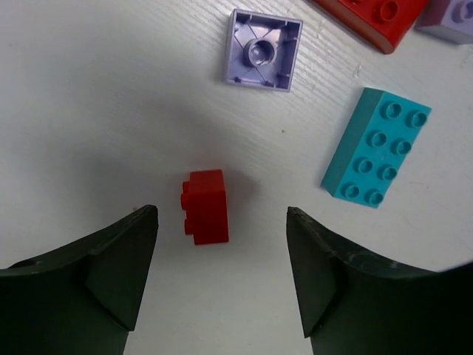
fingertip advance needed to reach the eight-stud cyan block at 377,157:
3 cm.
sideways move to the eight-stud cyan block at 377,157:
9 cm to the right.
the small red brick at 205,205 z-depth:
15 cm.
